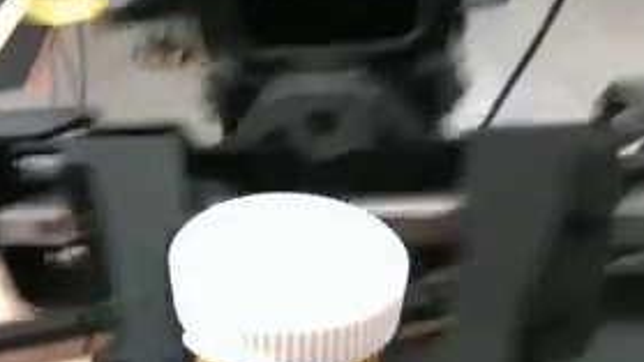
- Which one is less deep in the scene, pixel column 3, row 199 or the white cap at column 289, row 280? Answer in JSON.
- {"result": "white cap at column 289, row 280"}
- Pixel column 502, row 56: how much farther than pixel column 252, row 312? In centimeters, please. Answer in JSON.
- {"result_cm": 302.3}
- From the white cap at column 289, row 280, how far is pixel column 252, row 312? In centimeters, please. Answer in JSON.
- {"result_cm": 0.7}
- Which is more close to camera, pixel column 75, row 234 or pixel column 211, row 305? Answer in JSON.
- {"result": "pixel column 211, row 305"}
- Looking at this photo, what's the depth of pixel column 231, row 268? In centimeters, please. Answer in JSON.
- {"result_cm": 7.9}
